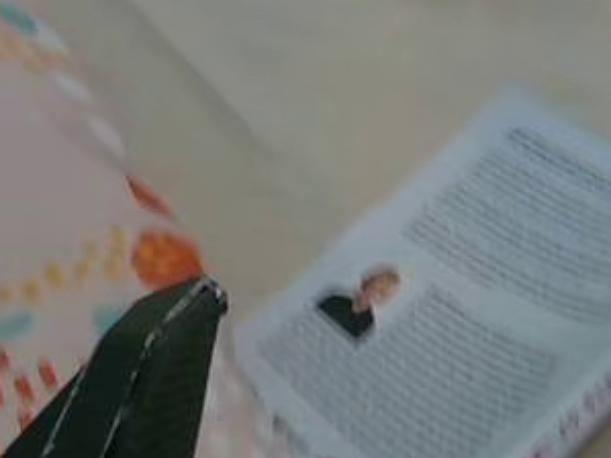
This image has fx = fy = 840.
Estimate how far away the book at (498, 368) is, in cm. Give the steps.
True span ~ 12.7 cm
Edge pixels: (355, 226), (578, 448)
Apparent span = sqrt((578 - 355)**2 + (448 - 226)**2) = 315 px
Distance from the camera = focal length * true span / apparent span = 840 * 12.7 / 315 = 33.9 cm
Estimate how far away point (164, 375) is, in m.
0.090
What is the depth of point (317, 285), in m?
0.343
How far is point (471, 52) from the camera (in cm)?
42.0
